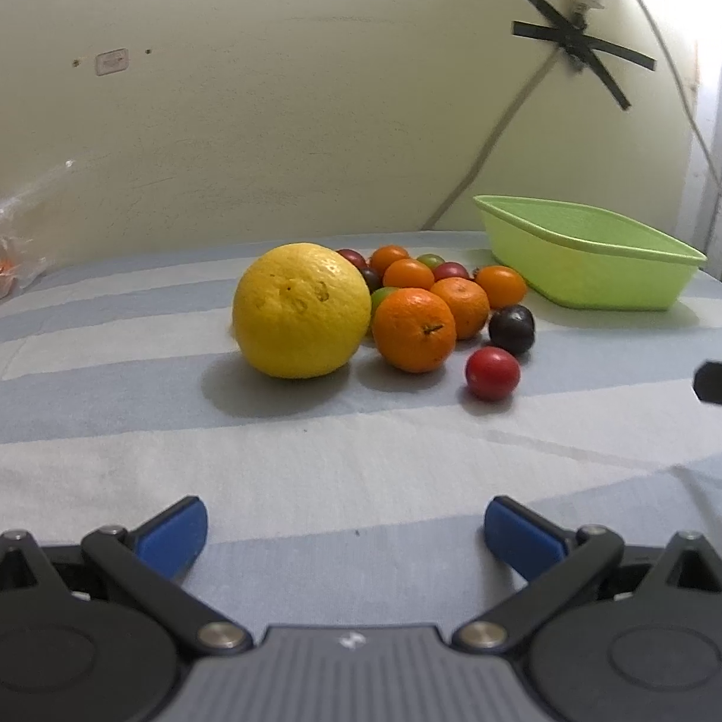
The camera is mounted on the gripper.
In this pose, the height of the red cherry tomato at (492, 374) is 0.02 m.
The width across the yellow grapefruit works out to 0.07 m.
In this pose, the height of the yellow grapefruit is 0.06 m.
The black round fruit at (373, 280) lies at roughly 0.28 m from the camera.
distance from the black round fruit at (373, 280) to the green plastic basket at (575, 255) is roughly 0.14 m
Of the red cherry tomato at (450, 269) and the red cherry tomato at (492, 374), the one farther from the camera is the red cherry tomato at (450, 269).
